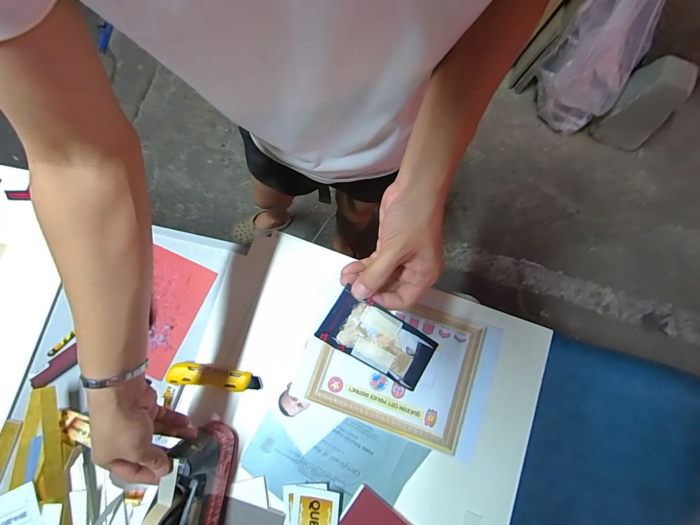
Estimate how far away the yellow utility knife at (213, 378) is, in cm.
52.1
